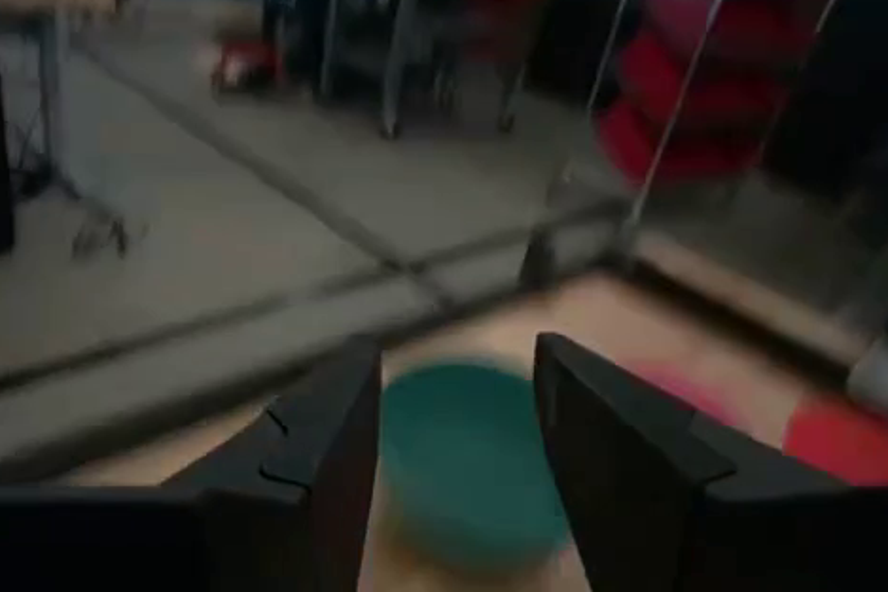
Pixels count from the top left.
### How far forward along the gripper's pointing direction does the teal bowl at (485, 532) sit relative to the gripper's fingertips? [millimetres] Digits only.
153

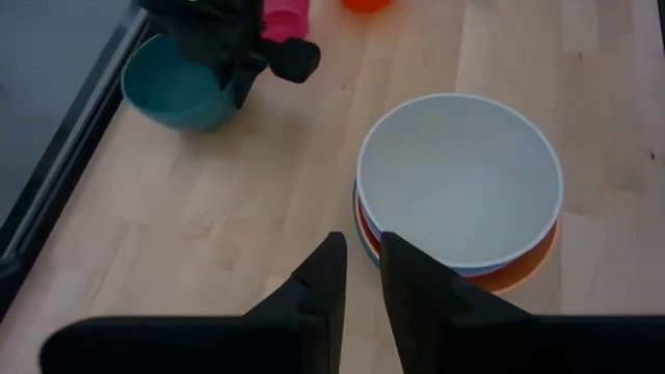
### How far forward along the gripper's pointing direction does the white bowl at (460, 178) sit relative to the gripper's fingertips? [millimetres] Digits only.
165

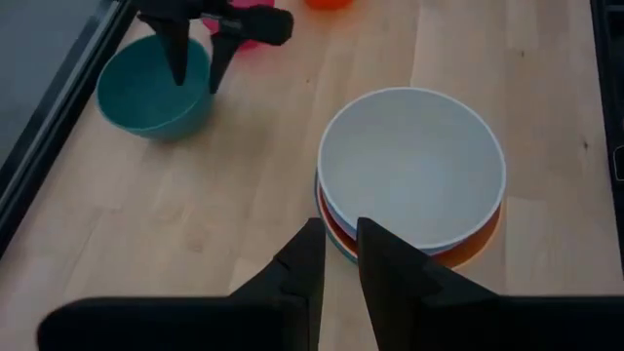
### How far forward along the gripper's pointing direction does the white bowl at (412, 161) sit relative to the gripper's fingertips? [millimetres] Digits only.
181

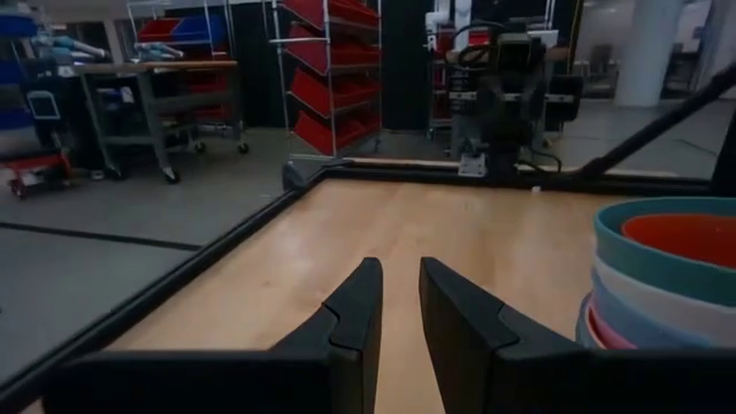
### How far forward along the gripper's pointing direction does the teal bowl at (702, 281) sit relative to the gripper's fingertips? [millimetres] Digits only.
43

